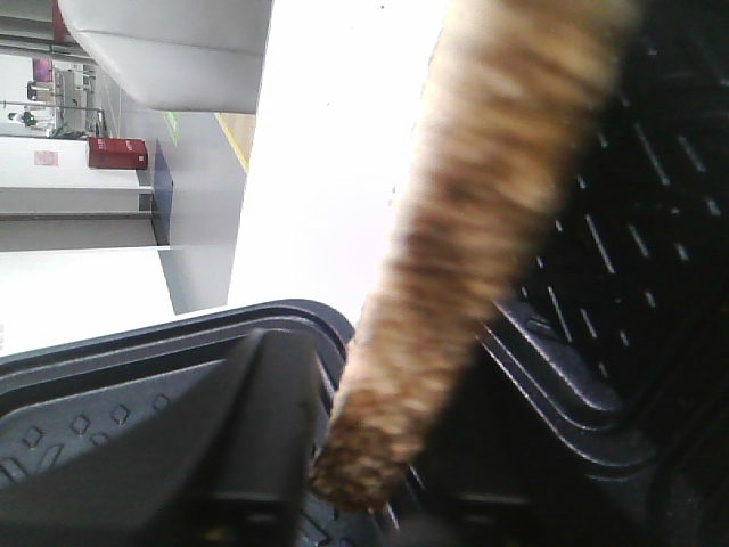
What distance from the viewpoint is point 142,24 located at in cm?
110.6

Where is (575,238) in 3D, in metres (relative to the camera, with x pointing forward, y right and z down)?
(0.156, 0.059, -0.003)

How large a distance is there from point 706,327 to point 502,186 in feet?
0.25

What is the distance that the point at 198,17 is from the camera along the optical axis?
1138 millimetres

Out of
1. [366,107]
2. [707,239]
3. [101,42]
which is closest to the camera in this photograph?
[707,239]

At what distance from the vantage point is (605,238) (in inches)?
5.83

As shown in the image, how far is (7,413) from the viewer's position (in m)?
0.18

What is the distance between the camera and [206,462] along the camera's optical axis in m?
0.07

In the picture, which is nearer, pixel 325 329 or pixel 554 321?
pixel 554 321

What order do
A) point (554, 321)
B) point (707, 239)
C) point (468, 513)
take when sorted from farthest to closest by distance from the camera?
1. point (554, 321)
2. point (707, 239)
3. point (468, 513)

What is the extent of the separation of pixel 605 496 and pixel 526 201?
0.04 m

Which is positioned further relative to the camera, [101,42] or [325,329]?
[101,42]

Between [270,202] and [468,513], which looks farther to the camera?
[270,202]

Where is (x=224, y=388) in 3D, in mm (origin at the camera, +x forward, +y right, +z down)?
(91, -23, 23)

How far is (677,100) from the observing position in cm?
12.9

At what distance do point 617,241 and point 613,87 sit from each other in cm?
3.9

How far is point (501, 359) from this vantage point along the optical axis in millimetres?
183

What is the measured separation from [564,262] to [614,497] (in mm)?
62

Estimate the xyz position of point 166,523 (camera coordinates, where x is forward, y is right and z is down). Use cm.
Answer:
(6.2, -2.2, 3.0)

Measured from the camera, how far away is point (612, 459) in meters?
0.15

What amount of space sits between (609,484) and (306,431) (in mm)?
101

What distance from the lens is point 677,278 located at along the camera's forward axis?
13.1cm

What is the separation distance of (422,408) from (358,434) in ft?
0.05
